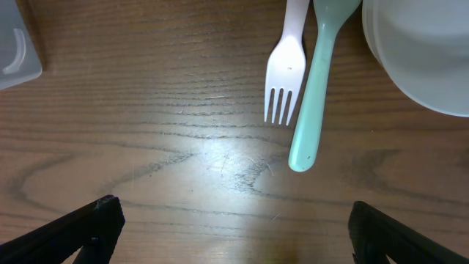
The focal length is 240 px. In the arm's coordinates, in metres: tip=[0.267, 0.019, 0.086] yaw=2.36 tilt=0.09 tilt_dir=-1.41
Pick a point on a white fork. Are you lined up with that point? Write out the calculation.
White fork: pixel (287, 59)
Going straight down, the gripper lands at: (242, 129)
Gap right in the picture ≈ 0.030 m
Gap up in the picture ≈ 0.054 m
Picture right, in the arm's axes = (cos(yaw), sin(yaw)) = (cos(2.36), sin(2.36)) = (-0.710, 0.704)
Picture up, in the arm's axes = (-sin(yaw), cos(yaw)) = (-0.704, -0.710)
Move = gap right × picture right + gap up × picture up = 0.030 × (-0.710, 0.704) + 0.054 × (-0.704, -0.710) = (-0.059, -0.017) m
Goal = tip + move = (0.267, 0.019) + (-0.059, -0.017) = (0.208, 0.002) m
Distance to move = √((-0.059)² + (-0.017)²) = 0.061 m
Lined up (within 0.02 m)? 0.061 ≥ 0.02, so no
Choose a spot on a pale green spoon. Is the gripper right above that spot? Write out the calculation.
Pale green spoon: pixel (334, 10)
Going straight down, the gripper lands at: (242, 129)
Gap right in the picture ≈ 0.055 m
Gap up in the picture ≈ 0.083 m
Picture right, in the arm's axes = (cos(yaw), sin(yaw)) = (cos(2.36), sin(2.36)) = (-0.710, 0.704)
Picture up, in the arm's axes = (-sin(yaw), cos(yaw)) = (-0.704, -0.710)
Move = gap right × picture right + gap up × picture up = 0.055 × (-0.710, 0.704) + 0.083 × (-0.704, -0.710) = (-0.097, -0.020) m
Goal = tip + move = (0.267, 0.019) + (-0.097, -0.020) = (0.170, -0.001) m
Distance to move = √((-0.097)² + (-0.020)²) = 0.099 m
Lined up (within 0.02 m)? 0.099 ≥ 0.02, so no
